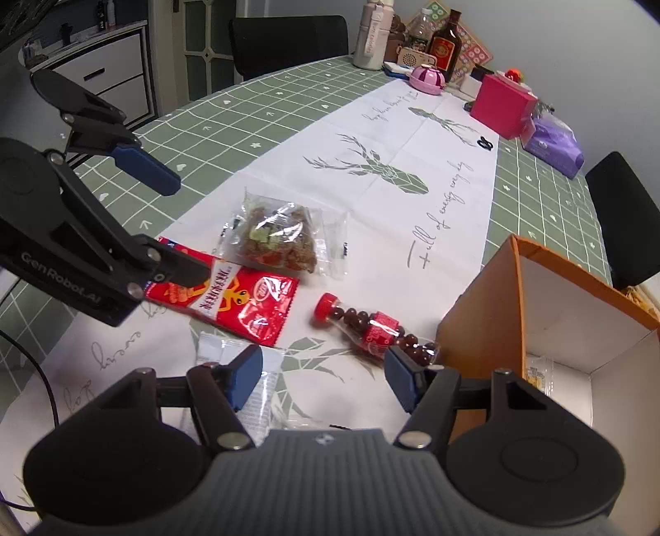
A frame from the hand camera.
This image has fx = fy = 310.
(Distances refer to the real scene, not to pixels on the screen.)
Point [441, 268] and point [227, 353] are 21.3 centimeters apart.
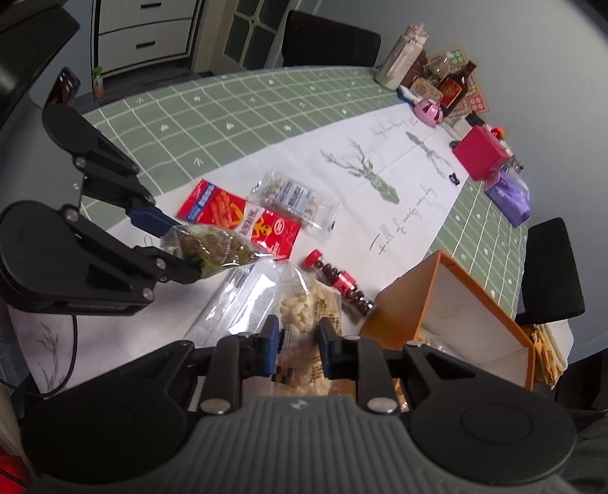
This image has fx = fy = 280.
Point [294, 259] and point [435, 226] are 29.9 centimeters apart.
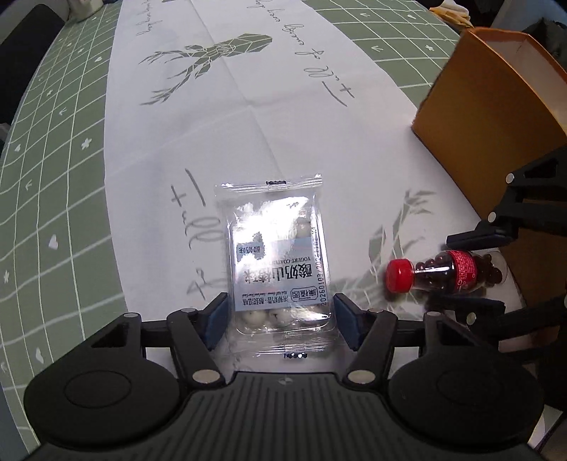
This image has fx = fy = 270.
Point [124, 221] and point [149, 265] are 4.3 centimeters apart.
